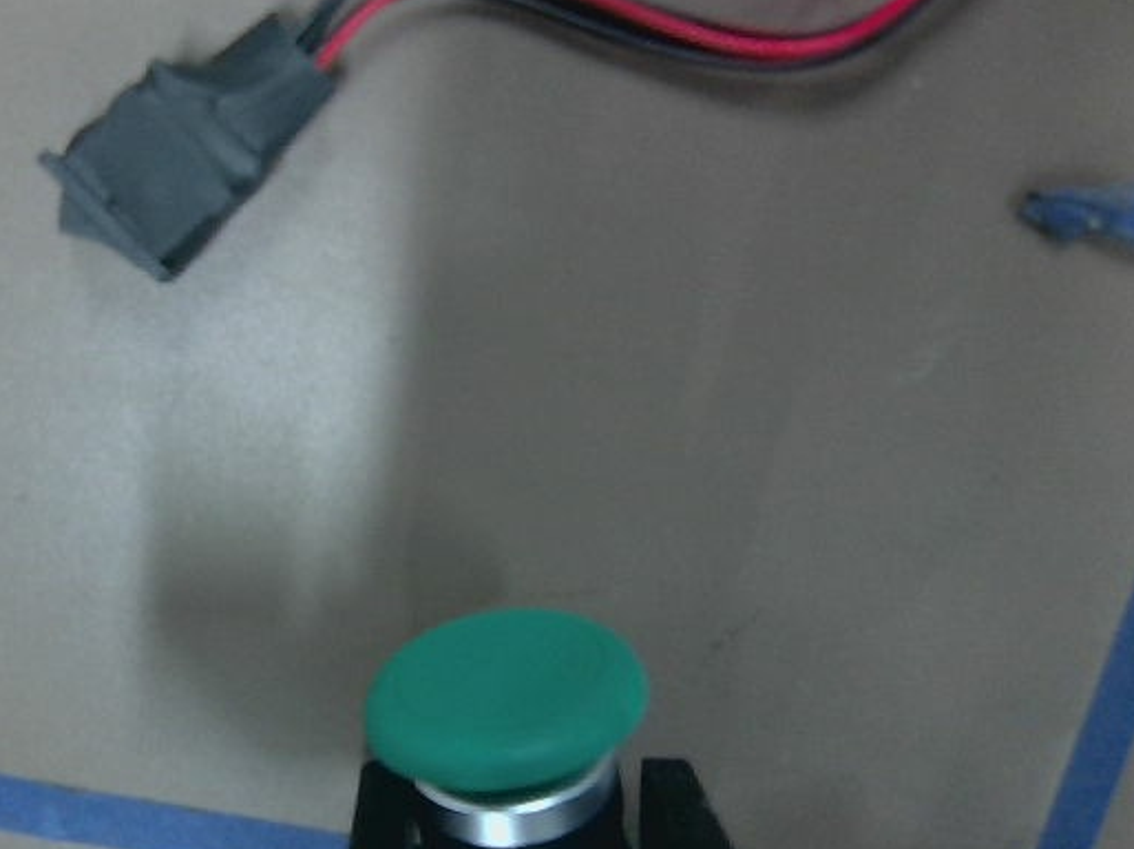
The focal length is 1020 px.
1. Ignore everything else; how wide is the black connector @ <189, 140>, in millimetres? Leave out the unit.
19
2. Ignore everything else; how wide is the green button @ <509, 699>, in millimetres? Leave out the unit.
37
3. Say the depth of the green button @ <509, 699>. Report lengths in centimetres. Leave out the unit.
13.7
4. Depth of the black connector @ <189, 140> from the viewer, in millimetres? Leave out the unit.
132
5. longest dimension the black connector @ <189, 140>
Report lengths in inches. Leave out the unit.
1.5
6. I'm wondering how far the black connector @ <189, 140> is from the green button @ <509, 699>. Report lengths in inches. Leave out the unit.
3.3
